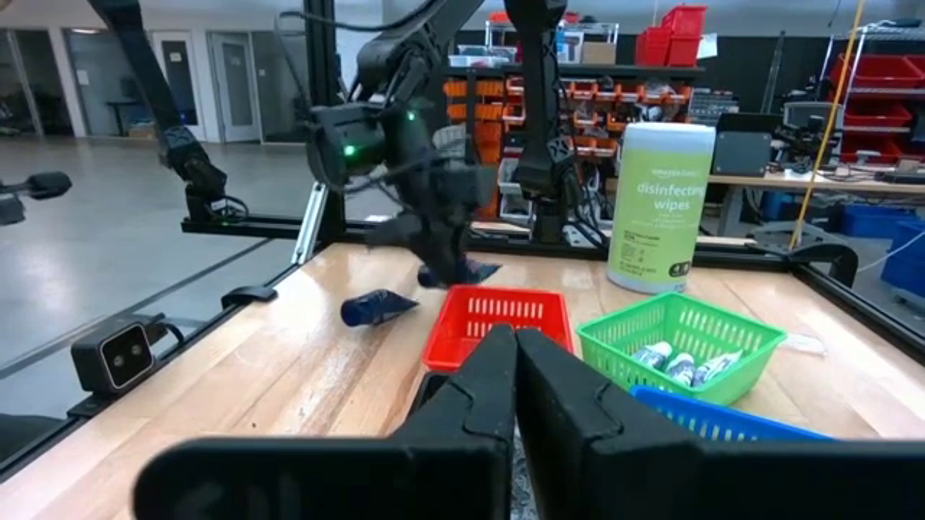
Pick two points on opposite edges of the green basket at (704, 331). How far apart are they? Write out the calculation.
Physical size ≈ 16.0 cm
Edge pixels: (578, 329), (768, 360)
Size in pixels = √((768 - 578)² + (360 - 329)²) = 193 px
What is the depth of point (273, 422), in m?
0.365
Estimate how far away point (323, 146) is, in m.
0.446
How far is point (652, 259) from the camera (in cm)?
60.6
